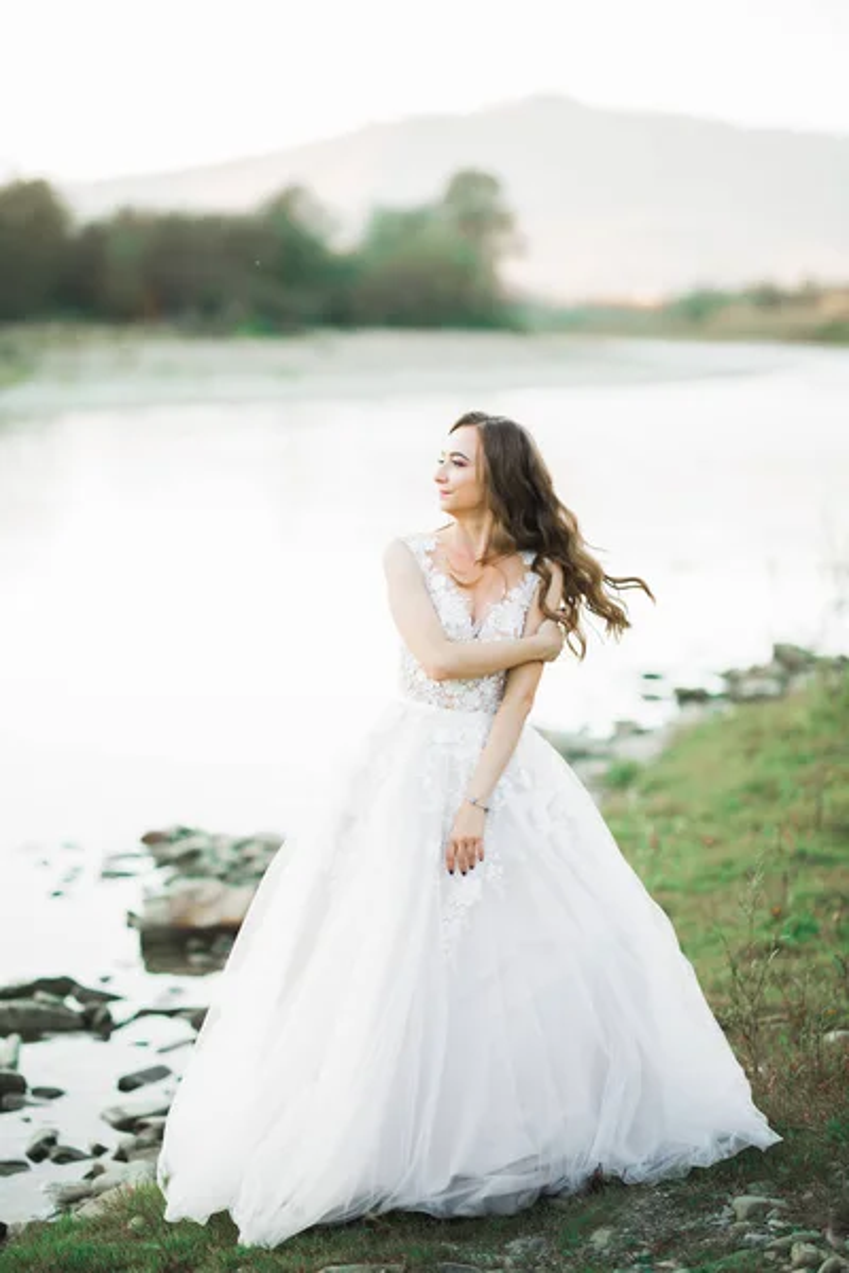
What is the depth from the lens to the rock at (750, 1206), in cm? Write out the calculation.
Edges: (732, 1212), (769, 1200)
Actual size across the line of sight ≈ 9.6 cm
Apparent size = √((769 − 732)² + (1212 − 1200)²) = 39 px
Focal length ≈ 1660 px
Distance from the camera = focal length × actual size / apparent size = 1660 × 9.6 / 39 = 408.6 cm
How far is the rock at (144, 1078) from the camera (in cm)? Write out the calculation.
Edges: (116, 1087), (169, 1068)
Actual size across the line of sight ≈ 21.9 cm
Apparent size = √((169 − 116)² + (1087 − 1068)²) = 56 px
Distance from the camera = focal length × actual size / apparent size = 1660 × 21.9 / 56 = 649.2 cm
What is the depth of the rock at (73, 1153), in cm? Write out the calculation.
Edges: (50, 1156), (91, 1156)
Actual size across the line of sight ≈ 14.2 cm
Apparent size = 91 − 50 = 41 px
Distance from the camera = focal length × actual size / apparent size = 1660 × 14.2 / 41 = 574.9 cm
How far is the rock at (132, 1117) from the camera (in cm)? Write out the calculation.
Edges: (102, 1116), (169, 1110)
Actual size across the line of sight ≈ 24.6 cm
Apparent size = √((169 − 102)² + (1116 − 1110)²) = 67 px
Distance from the camera = focal length × actual size / apparent size = 1660 × 24.6 / 67 = 609.5 cm
